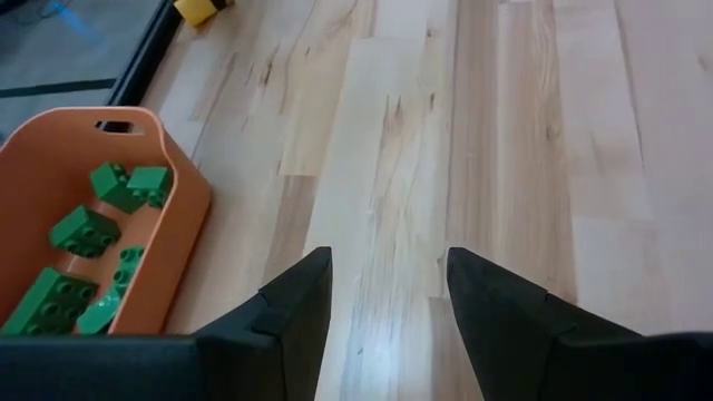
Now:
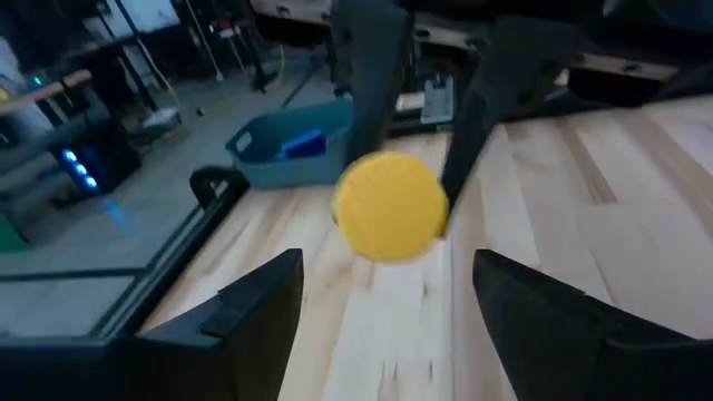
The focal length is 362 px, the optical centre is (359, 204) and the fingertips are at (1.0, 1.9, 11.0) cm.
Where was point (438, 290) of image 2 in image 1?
[442, 31]
